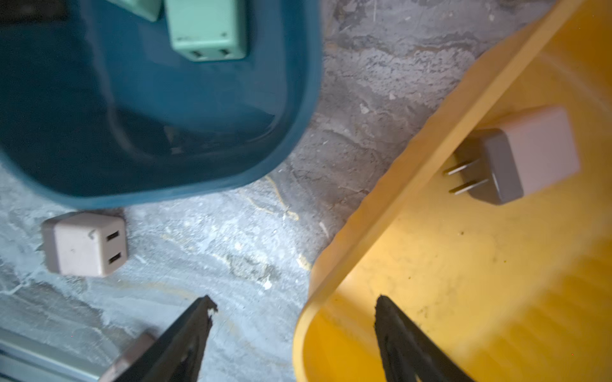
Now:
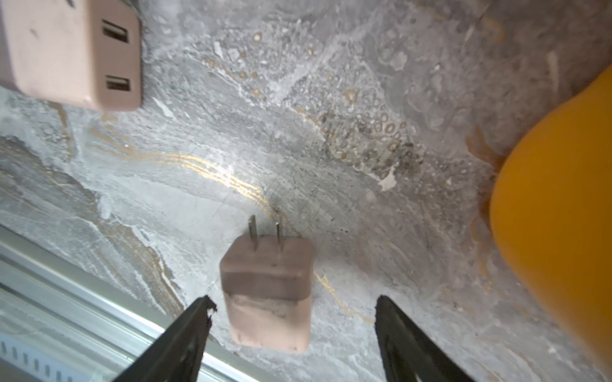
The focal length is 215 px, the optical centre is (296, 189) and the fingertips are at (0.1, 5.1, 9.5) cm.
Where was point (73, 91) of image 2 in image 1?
[91, 272]
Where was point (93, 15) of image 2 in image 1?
[102, 238]
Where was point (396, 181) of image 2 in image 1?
[271, 284]
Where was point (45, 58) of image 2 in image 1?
[77, 260]
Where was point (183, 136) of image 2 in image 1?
[153, 272]
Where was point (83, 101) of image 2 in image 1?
[96, 275]
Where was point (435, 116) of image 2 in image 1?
[280, 252]
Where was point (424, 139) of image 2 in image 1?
[278, 262]
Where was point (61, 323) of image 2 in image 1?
out of view
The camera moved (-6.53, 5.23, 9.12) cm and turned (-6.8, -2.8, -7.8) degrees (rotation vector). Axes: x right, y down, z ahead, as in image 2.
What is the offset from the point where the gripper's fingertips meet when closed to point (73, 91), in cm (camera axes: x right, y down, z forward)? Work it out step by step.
In image 1: (91, 272)
Lens distortion: small, but non-square pixels can throw off triangulation
Depth ≈ 8.2 cm
Right of the camera ≈ -8.6 cm
Down from the camera ≈ -3.5 cm
From the fingertips = (right, down, depth) − fingertips = (-8.6, -3.5, 8.2) − (0.1, 5.1, 9.5) = (-8.7, -8.6, -1.3) cm
If I closed now, would that point be between the fingertips? no
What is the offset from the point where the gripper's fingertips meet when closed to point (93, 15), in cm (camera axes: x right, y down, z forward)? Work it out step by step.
In image 1: (102, 238)
Lens distortion: small, but non-square pixels can throw off triangulation
Depth ≈ 7.7 cm
Right of the camera ≈ -7.3 cm
Down from the camera ≈ -5.8 cm
From the fingertips = (right, down, depth) − fingertips = (-7.3, -5.8, 7.7) − (0.1, 5.1, 9.5) = (-7.4, -10.9, -1.8) cm
If I closed now, would that point be between the fingertips? no
